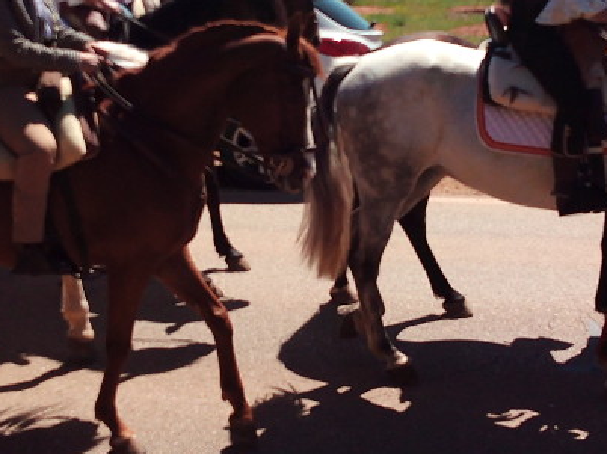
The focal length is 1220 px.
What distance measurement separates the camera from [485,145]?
7022 millimetres

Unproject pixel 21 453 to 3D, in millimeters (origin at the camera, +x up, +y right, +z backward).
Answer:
(-1128, -1404, -6083)

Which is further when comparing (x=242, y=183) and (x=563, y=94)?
(x=242, y=183)

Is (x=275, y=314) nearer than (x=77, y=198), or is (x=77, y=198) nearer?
(x=77, y=198)

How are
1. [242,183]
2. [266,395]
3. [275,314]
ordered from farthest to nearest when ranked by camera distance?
[242,183] → [275,314] → [266,395]

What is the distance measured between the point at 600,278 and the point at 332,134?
2.18 m

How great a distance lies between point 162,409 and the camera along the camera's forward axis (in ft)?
21.8

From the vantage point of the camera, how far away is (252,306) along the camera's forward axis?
8.49 meters

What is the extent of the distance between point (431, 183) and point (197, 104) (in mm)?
2368

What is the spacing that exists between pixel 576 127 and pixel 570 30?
0.52 metres

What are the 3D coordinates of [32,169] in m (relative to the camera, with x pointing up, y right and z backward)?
(0.27, -1.29, -5.75)

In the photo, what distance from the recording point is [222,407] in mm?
6675

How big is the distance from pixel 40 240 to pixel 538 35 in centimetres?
289

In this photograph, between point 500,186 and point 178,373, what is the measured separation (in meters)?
2.19

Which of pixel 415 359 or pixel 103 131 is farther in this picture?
pixel 415 359

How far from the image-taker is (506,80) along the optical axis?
6.80 m

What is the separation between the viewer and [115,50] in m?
6.50

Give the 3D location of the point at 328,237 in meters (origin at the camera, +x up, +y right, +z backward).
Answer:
(-0.06, 0.15, -7.31)

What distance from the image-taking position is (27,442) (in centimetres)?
621

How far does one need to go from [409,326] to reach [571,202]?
1.69m

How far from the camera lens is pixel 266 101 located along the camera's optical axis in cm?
573

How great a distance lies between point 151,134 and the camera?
19.6 ft

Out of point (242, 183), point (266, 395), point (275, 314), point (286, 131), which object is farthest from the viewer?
point (242, 183)
